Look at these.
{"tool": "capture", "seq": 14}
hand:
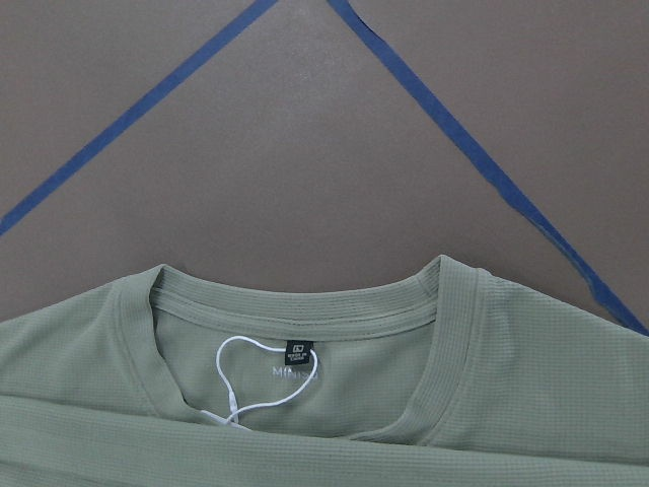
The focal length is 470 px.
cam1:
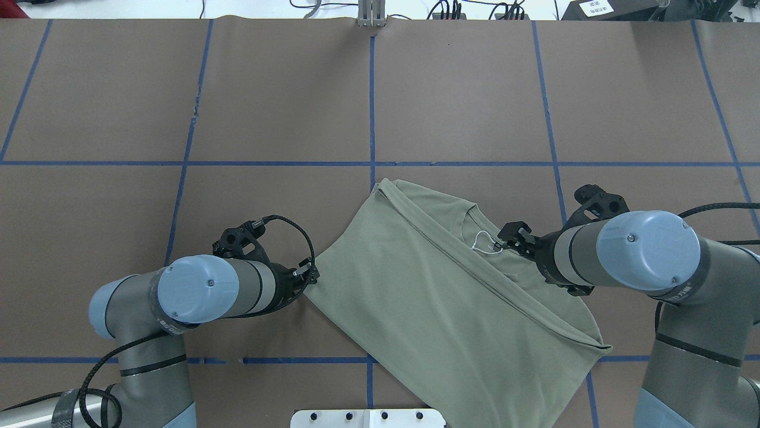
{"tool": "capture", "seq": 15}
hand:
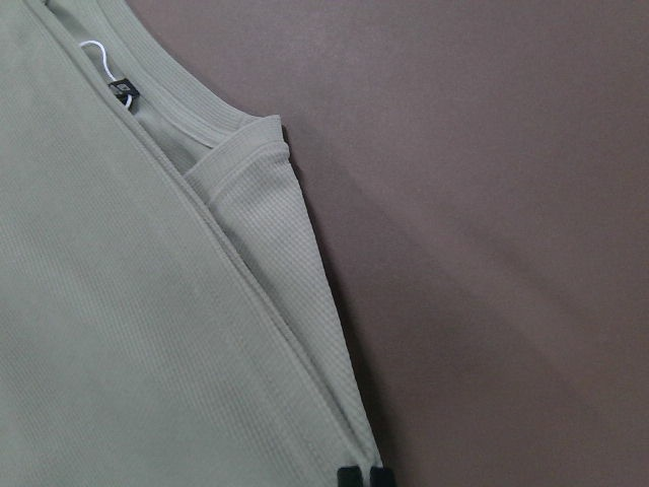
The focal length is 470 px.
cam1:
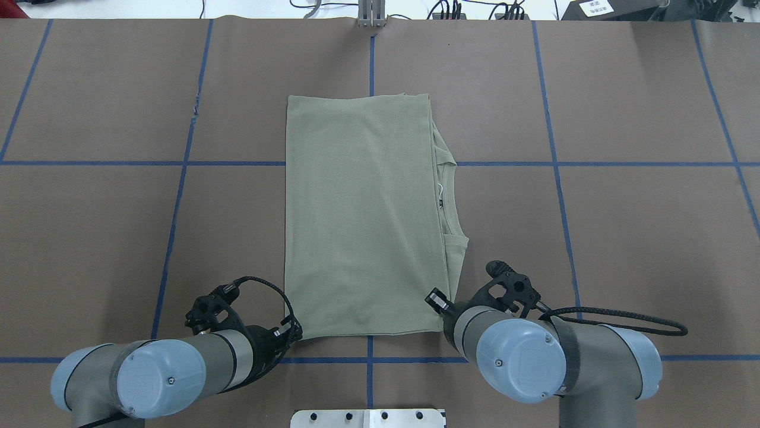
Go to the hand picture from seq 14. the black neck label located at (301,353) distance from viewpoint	258 mm
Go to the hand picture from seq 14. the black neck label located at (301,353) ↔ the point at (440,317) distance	78 mm
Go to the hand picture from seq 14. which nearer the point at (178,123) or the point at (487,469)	the point at (487,469)
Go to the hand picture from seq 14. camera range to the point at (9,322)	290 mm
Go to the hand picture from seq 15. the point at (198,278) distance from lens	221 mm
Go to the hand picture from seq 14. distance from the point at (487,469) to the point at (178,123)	260 mm
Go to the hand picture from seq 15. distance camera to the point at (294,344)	197 mm
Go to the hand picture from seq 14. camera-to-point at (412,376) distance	249 mm
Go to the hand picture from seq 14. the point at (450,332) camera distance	249 mm
